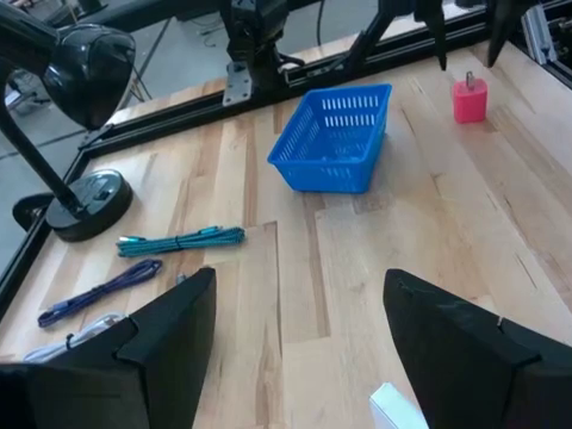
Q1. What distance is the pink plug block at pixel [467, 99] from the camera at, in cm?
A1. 44.9 cm

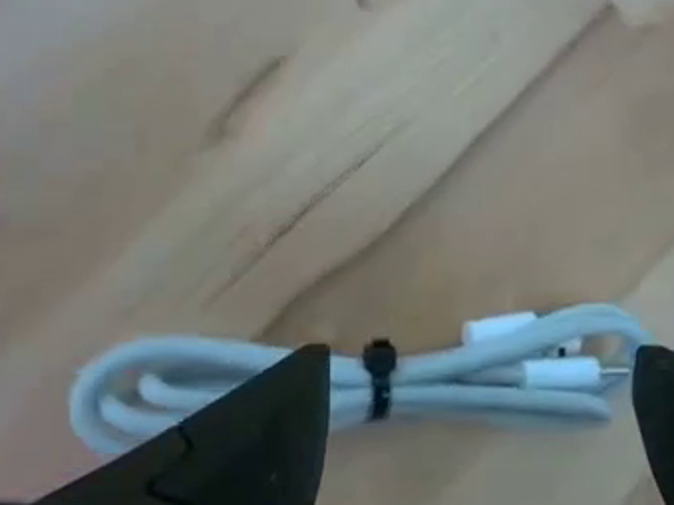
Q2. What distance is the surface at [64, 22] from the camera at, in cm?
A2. 12.3 cm

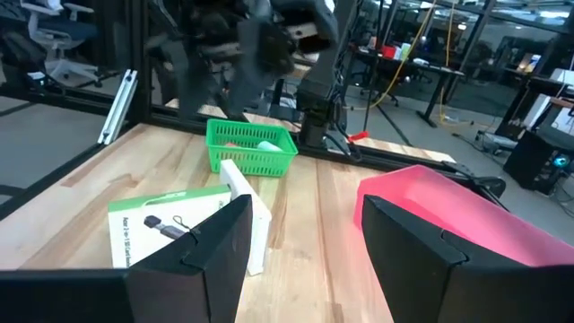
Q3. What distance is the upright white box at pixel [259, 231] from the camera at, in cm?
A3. 29.6 cm

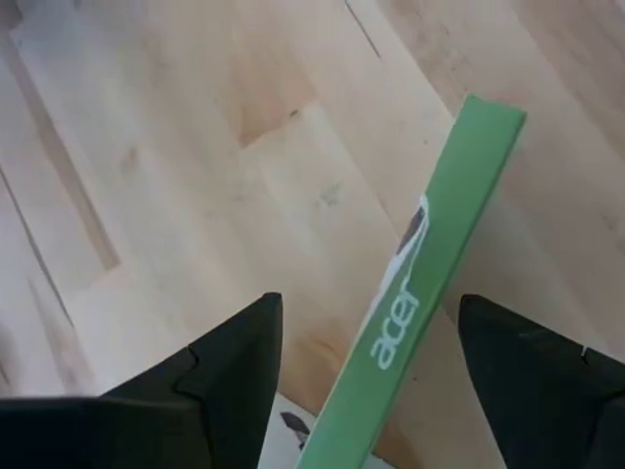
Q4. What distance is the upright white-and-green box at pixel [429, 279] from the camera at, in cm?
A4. 9.4 cm

